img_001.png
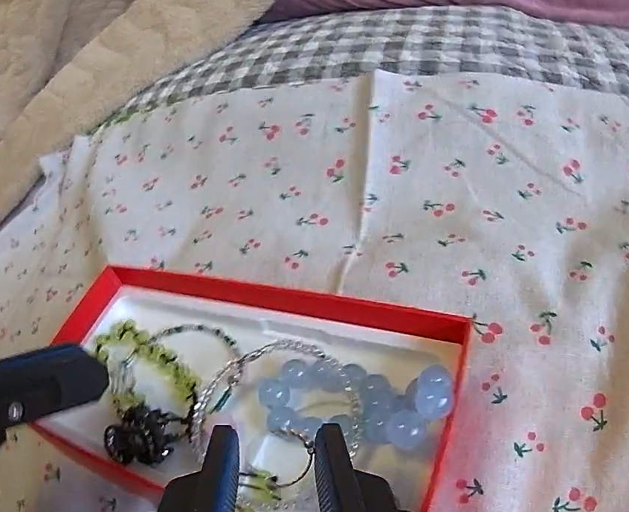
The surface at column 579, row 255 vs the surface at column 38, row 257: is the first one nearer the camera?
Yes
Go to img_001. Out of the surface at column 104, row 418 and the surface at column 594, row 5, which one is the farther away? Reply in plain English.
The surface at column 594, row 5 is the farther one.
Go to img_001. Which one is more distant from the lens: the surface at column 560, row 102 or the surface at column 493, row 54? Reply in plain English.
The surface at column 493, row 54 is further away.
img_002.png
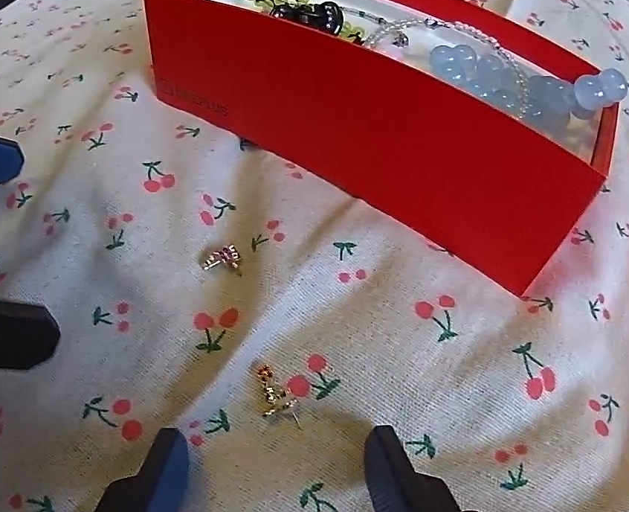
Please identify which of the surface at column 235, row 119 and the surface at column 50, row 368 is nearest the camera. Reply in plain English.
The surface at column 50, row 368, by the look of it.
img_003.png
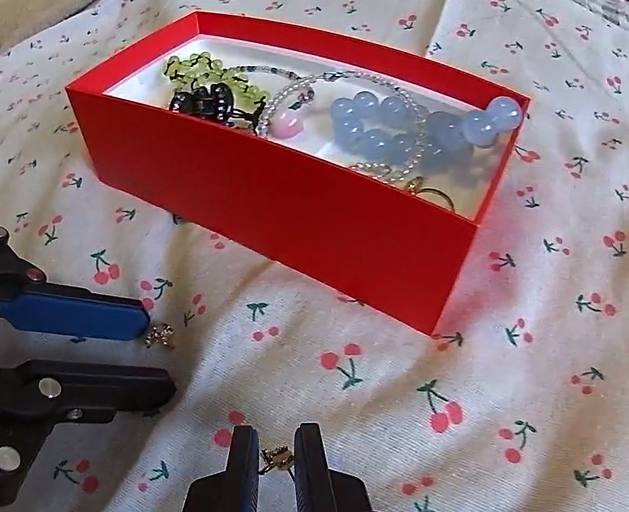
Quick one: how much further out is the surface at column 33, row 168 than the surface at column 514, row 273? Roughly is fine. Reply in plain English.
Depth difference is 0.06 meters.
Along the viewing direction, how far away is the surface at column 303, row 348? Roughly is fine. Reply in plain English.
Estimated at 0.15 meters.
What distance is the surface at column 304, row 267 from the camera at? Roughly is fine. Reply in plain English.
That's 0.18 meters.
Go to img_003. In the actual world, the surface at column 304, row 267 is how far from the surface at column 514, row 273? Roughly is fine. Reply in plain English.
It comes to 0.09 meters.
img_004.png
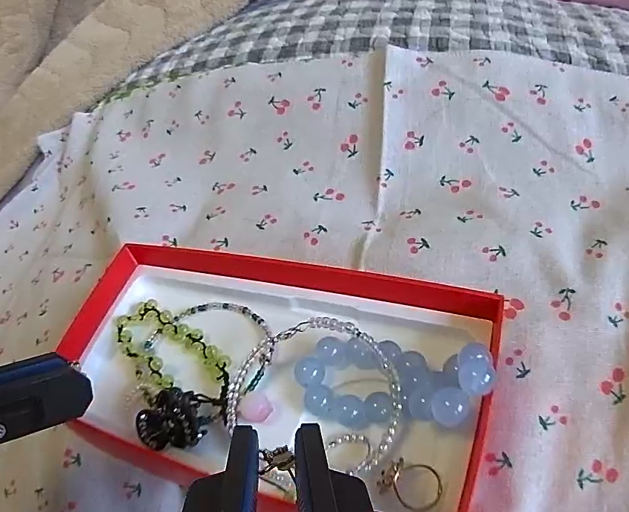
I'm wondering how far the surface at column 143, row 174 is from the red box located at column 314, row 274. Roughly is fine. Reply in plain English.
That's roughly 0.21 meters.
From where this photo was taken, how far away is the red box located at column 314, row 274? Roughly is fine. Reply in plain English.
It's 0.19 meters away.
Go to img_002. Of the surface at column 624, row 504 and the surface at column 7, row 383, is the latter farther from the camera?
Yes
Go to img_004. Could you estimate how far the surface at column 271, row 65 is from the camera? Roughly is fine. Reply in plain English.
That's 0.34 meters.
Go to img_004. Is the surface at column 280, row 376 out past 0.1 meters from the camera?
Yes
